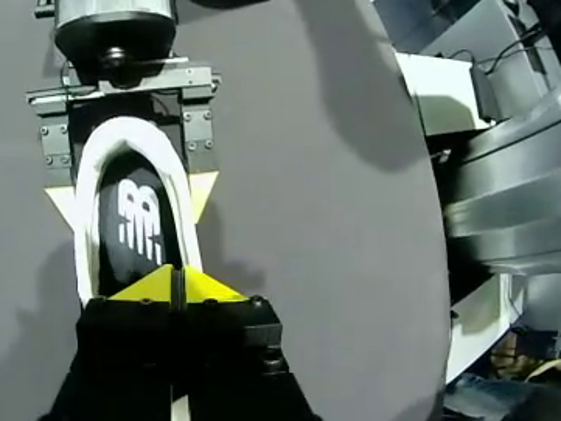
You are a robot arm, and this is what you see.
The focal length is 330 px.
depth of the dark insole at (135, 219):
20.9 centimeters
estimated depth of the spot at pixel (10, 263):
20.3 centimeters
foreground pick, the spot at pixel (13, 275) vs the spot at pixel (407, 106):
the spot at pixel (13, 275)
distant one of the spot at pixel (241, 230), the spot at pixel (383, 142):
the spot at pixel (383, 142)
